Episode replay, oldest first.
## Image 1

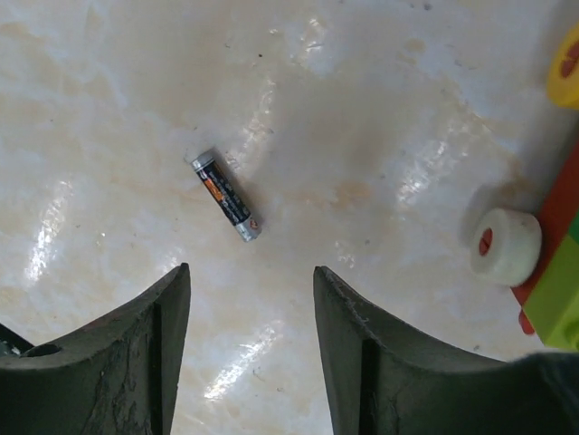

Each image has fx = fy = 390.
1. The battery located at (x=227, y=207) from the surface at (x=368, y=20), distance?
About 9.0cm.
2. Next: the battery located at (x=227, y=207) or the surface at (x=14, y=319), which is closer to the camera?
The battery located at (x=227, y=207).
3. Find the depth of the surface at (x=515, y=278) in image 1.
About 14.1cm.
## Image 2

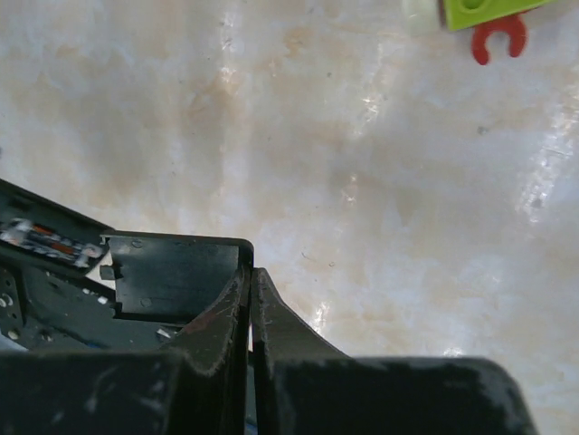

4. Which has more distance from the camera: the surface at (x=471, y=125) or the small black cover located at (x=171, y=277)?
The surface at (x=471, y=125).
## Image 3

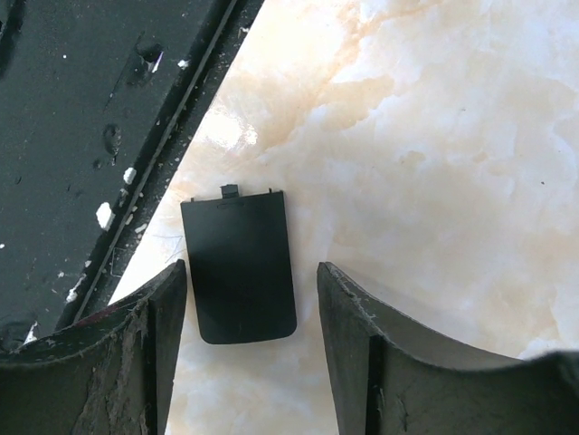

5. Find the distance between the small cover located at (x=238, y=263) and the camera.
About 14.8cm.
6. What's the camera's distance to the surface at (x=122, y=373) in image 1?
About 7.1cm.
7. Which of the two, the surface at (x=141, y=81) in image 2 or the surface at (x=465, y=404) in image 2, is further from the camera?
The surface at (x=141, y=81) in image 2.
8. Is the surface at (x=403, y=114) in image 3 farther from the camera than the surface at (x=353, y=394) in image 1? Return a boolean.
True
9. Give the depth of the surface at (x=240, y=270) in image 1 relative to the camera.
About 19.1cm.
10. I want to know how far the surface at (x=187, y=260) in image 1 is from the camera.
About 19.3cm.
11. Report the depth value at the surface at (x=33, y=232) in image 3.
About 14.2cm.
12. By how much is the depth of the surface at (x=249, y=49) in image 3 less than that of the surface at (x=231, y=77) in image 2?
7.2cm.
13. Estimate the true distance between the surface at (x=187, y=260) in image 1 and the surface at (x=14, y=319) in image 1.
About 13.9cm.
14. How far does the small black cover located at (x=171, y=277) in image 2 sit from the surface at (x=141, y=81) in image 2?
About 14.2cm.
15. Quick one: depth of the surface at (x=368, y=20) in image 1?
About 13.8cm.
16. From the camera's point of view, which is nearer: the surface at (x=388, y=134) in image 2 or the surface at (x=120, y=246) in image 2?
The surface at (x=120, y=246) in image 2.
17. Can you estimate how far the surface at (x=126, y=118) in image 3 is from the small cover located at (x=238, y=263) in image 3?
About 6.7cm.
